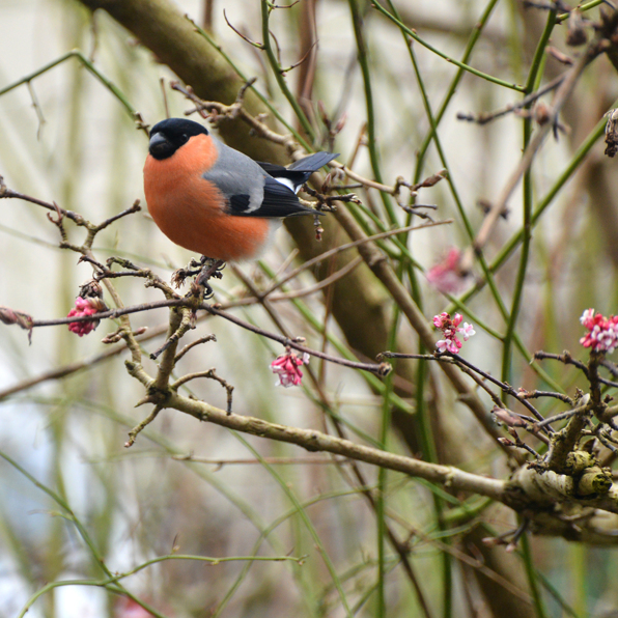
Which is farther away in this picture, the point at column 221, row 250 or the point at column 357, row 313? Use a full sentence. Of the point at column 221, row 250 and the point at column 357, row 313, the one sitting further away is the point at column 357, row 313.
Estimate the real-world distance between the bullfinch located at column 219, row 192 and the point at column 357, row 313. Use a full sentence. The distance of the bullfinch located at column 219, row 192 from the point at column 357, row 313 is about 198 millimetres.
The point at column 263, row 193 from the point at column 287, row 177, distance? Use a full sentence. The distance of the point at column 263, row 193 from the point at column 287, row 177 is about 23 millimetres.
